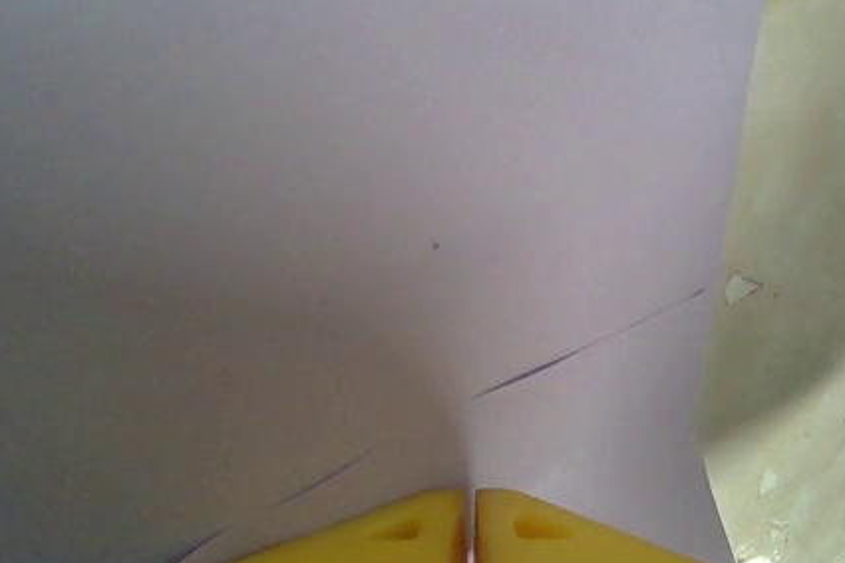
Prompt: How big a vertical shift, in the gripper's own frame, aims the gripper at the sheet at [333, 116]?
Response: Up by 0.052 m.

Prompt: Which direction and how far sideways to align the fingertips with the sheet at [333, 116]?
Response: Left by 0.011 m.

